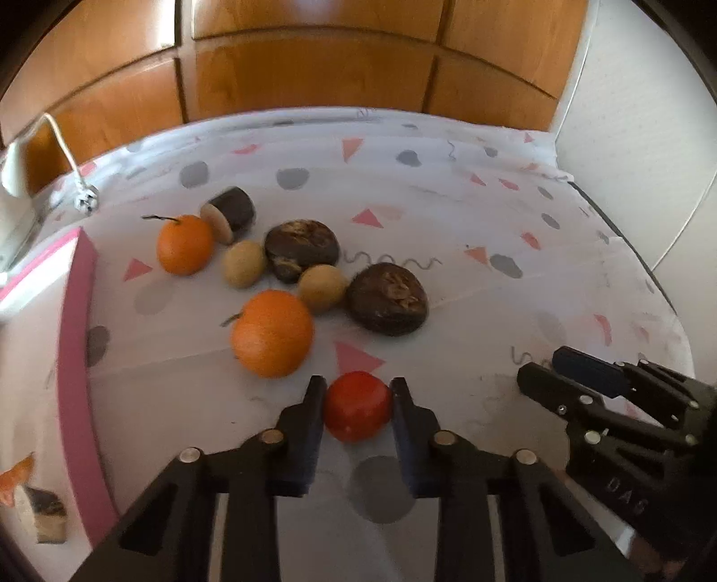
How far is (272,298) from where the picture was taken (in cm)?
11.2

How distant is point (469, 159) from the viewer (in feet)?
0.977

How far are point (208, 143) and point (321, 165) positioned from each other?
17.1cm

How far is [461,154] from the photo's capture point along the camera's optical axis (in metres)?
0.292

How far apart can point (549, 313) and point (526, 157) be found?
0.424 m

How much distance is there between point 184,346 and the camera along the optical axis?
0.126 m

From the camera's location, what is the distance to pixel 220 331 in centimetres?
13.5

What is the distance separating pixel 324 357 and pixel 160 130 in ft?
1.344

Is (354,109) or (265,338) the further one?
(354,109)

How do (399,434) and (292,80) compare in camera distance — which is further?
(292,80)

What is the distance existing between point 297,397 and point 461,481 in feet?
0.275

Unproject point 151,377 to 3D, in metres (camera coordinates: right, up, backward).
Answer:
(-0.107, -0.035, -0.112)

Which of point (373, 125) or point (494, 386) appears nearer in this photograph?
point (494, 386)

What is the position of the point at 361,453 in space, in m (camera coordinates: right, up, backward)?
(0.002, -0.062, -0.109)

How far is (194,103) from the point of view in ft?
0.830

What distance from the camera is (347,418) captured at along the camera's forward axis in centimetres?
10.0

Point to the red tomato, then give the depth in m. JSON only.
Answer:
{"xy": [357, 405], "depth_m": 0.102}

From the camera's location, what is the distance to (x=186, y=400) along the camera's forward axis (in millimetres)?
110
